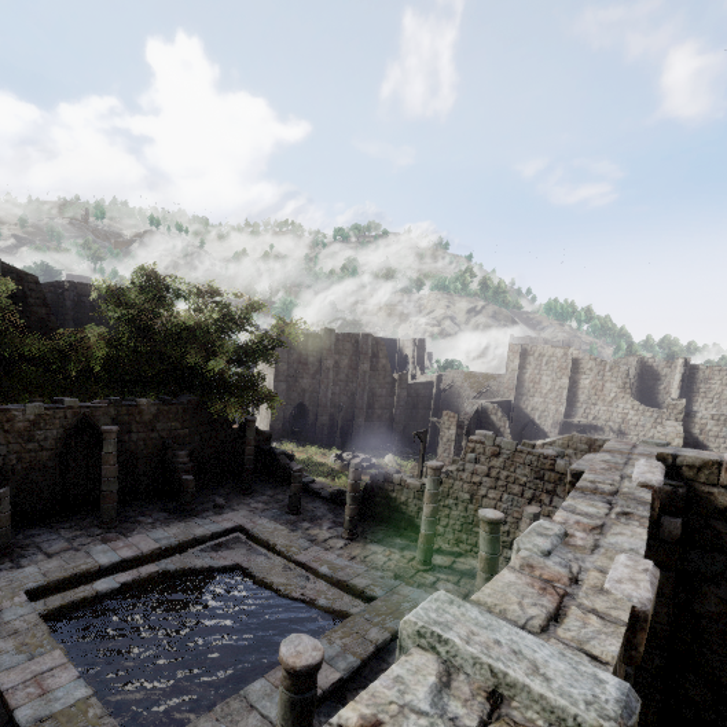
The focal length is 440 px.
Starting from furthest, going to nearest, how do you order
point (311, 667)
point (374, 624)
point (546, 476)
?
point (546, 476) > point (374, 624) > point (311, 667)

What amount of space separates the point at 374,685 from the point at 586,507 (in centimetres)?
293

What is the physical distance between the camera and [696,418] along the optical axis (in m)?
39.7

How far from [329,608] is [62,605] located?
7824 millimetres

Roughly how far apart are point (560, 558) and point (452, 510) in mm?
16384

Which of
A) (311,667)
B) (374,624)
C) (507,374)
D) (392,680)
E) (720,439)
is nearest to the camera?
(392,680)

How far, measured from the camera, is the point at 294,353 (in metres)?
44.8

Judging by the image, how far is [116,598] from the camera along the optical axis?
12485mm

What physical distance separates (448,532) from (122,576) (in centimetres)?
1230

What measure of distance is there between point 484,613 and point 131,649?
12.5 metres

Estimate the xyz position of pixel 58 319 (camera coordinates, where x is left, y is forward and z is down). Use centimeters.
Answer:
(2545, 3545, -352)

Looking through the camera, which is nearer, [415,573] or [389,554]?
[415,573]

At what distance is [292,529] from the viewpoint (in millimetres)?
18276

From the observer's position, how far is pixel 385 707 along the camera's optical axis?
133 cm

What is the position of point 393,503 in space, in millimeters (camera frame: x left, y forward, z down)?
(-1323, 19731, 6445)

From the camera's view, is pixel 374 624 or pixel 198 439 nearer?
pixel 374 624

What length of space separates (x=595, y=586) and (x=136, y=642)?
1264 cm

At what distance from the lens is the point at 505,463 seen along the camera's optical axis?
55.8 feet

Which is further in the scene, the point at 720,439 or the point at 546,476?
the point at 720,439

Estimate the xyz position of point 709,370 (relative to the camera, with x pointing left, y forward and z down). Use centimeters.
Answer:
(-3506, 4686, 96)

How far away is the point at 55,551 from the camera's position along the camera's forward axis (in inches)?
561

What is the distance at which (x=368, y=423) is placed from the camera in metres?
49.0

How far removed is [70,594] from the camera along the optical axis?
491 inches
